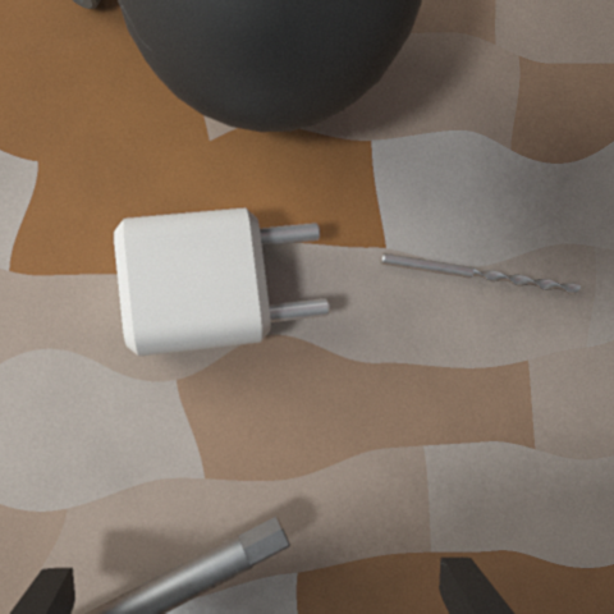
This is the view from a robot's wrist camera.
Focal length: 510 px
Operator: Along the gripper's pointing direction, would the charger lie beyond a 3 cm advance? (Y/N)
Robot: N
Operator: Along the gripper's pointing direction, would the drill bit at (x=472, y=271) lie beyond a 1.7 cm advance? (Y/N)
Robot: Y
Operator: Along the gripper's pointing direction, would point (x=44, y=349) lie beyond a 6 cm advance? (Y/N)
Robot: N
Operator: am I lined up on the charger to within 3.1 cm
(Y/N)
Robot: N
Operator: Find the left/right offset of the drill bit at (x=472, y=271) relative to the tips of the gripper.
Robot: Right: 5.8 cm
